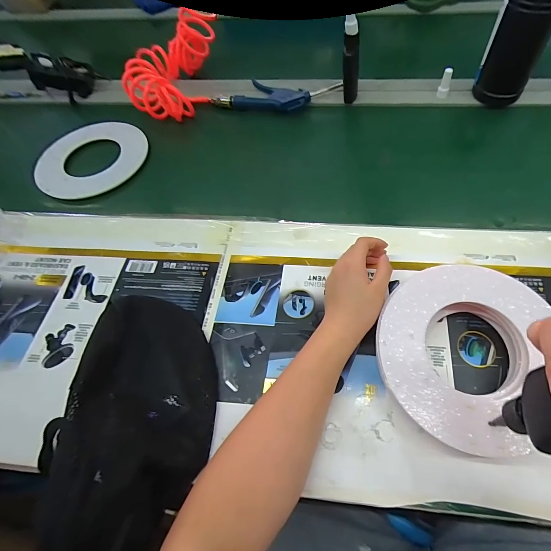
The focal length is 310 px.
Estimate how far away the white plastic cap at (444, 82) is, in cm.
60.2
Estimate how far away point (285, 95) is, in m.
0.62
